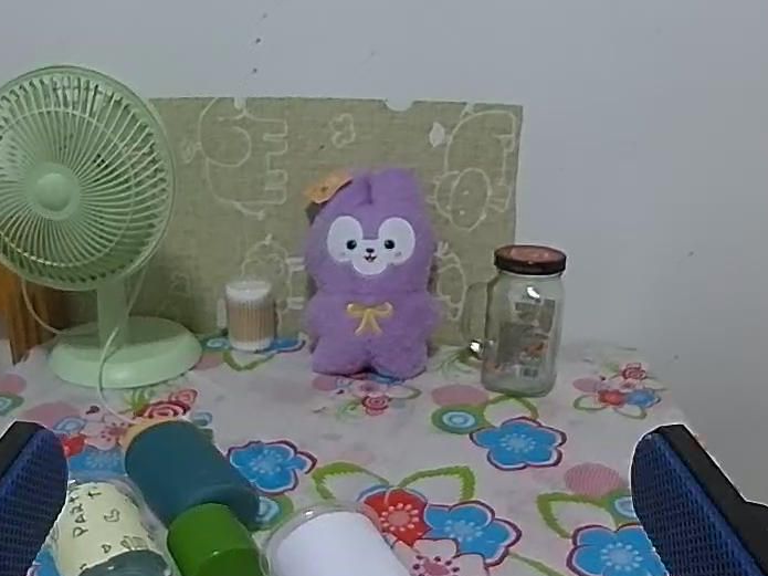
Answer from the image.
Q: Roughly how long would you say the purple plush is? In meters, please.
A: About 0.217m
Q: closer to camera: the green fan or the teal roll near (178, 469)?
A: The teal roll
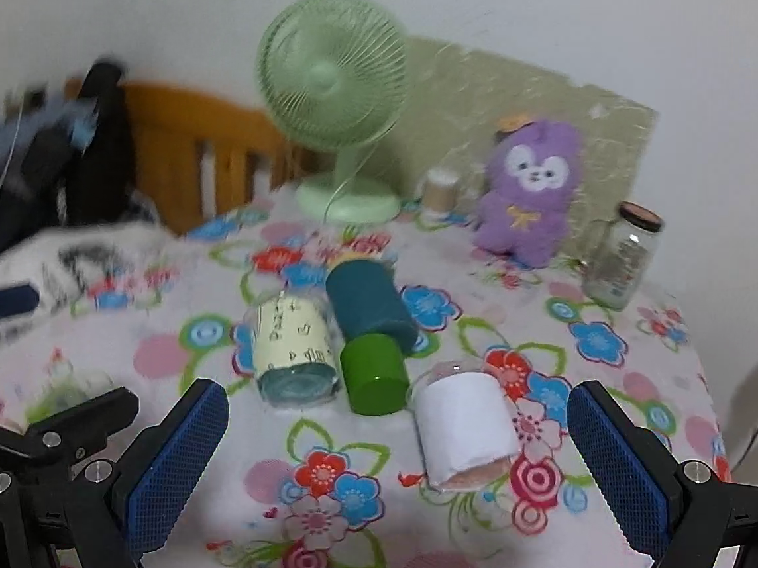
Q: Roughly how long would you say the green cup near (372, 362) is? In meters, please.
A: About 0.066m
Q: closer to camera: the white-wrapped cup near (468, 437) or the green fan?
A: The white-wrapped cup
